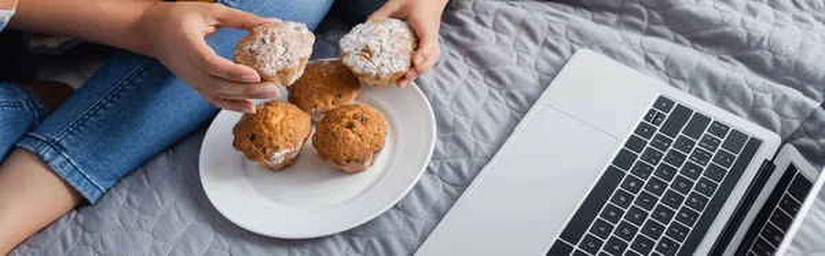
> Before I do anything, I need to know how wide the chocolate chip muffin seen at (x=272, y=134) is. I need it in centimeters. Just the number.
7.9
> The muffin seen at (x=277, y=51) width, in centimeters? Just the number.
7.4
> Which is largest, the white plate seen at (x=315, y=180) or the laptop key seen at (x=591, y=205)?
white plate
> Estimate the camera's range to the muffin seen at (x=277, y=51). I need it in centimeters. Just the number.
99.5
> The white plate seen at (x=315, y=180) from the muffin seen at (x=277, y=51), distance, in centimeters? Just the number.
14.1
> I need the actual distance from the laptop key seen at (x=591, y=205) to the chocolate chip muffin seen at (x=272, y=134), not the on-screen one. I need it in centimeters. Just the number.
31.2
